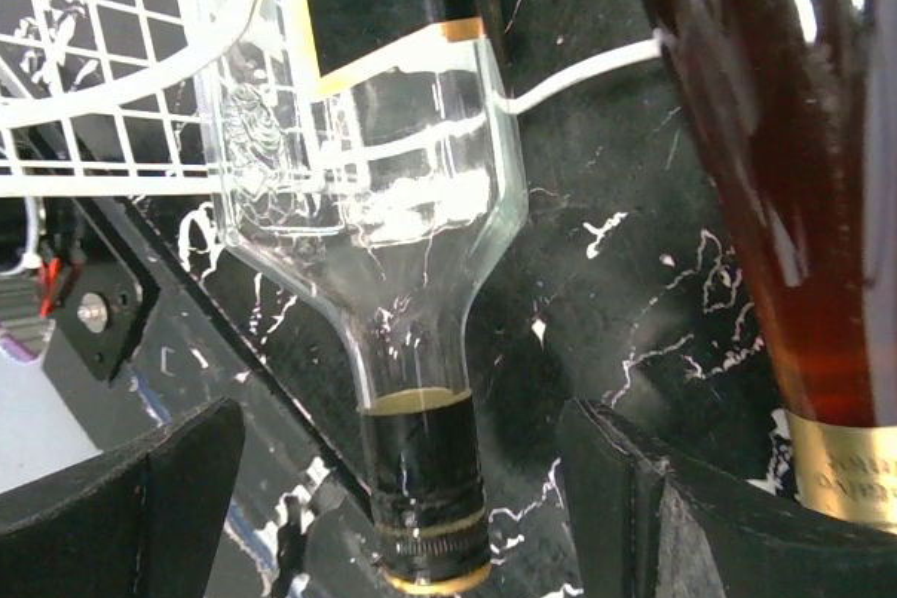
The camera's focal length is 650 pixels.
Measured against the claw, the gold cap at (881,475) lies right.
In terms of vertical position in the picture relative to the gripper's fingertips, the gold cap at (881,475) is further down.
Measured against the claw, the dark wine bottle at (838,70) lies right.
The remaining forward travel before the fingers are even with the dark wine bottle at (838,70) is 16 mm.
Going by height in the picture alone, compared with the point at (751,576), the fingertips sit higher.
